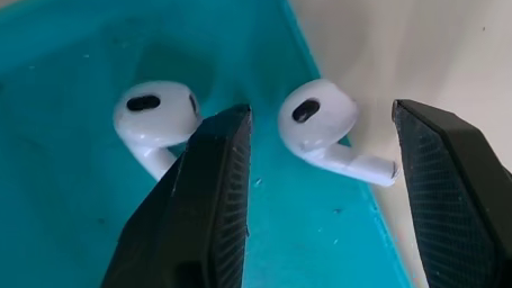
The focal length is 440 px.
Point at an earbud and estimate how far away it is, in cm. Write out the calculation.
Pixel: (319, 114)
Opposite edges: (290, 94), (381, 184)
Size in the image = √((381 − 290)² + (184 − 94)²) = 128 px
Physical size ≈ 3.1 cm
Distance from the camera = focal length × physical size / size in the image = 440 × 3.1 / 128 = 10.7 cm
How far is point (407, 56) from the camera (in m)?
0.12
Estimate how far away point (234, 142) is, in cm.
7.8
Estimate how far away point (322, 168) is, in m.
0.10
